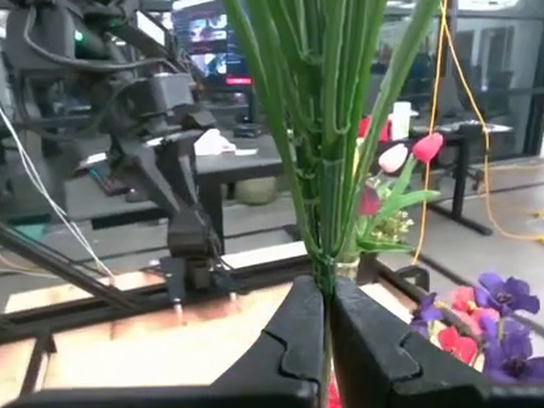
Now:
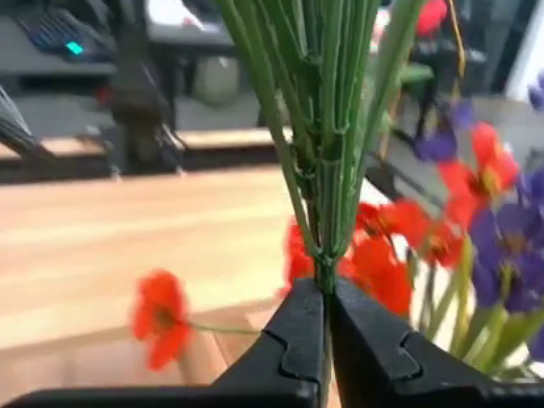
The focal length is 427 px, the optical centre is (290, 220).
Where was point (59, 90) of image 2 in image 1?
[123, 225]
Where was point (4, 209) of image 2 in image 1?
[98, 366]
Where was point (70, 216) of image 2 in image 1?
[148, 367]
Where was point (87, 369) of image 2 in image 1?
out of view
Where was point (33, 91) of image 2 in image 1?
[101, 230]
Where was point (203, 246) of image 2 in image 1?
hidden
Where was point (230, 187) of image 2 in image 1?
hidden
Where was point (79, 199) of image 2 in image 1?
[153, 349]
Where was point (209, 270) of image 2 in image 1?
hidden
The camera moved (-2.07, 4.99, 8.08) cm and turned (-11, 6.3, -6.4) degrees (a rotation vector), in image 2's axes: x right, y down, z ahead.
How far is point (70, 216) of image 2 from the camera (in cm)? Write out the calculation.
In image 1: (148, 367)
Lens distortion: small
With the camera's turn undone = (148, 367) rotated by (11, -6.3, 6.4) degrees = (90, 265)
Shift in y = 265 − 216 = 49 px
Pixels from centre = 265 − 220 = 45 px
Depth = (focal length × move down − pixels from centre × move ahead) ÷ shift = (427 × 4.99 − 45 × 8.08) ÷ 49 = (2130.73 − 363.6) ÷ 49 = 1767.13 ÷ 49 = 36.1 cm
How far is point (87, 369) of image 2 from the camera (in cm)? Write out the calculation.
In image 1: out of view, so can't triangulate
Depth ≈ 40.0 cm
